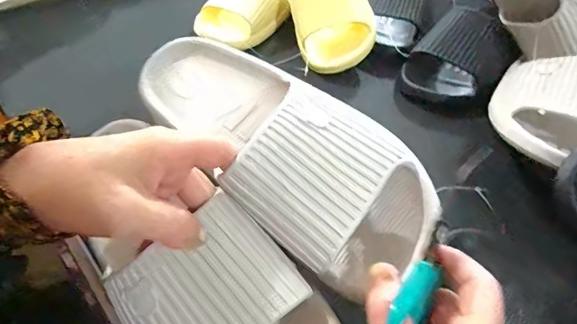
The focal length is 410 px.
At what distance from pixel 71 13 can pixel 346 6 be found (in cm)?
44.4

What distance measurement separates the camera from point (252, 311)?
0.241 meters

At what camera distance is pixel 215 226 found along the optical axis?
0.809 feet

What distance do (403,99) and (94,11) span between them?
1.700 ft

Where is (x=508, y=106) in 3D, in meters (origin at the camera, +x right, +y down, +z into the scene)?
(0.216, -0.055, 0.399)

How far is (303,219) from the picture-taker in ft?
0.830

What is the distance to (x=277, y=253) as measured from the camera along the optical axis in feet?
0.840

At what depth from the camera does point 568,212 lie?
32.7 cm

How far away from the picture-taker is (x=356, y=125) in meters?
0.283

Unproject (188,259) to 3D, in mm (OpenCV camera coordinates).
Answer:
(-60, 58, 242)

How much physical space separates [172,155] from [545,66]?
0.393m

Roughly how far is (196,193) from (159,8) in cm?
58.1

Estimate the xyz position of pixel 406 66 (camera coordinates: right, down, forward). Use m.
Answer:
(0.154, -0.124, 0.531)

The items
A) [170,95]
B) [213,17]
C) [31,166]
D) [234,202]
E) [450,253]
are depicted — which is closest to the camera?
[31,166]

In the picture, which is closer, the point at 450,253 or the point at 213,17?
the point at 450,253

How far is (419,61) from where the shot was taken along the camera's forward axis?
1.748 ft

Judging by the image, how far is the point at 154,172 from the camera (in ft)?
0.736

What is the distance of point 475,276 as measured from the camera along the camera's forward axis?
0.719ft

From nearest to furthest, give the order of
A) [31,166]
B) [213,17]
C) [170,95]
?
[31,166] → [170,95] → [213,17]

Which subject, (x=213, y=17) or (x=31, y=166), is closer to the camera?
(x=31, y=166)

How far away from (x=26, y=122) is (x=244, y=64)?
0.178 m

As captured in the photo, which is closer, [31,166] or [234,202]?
[31,166]
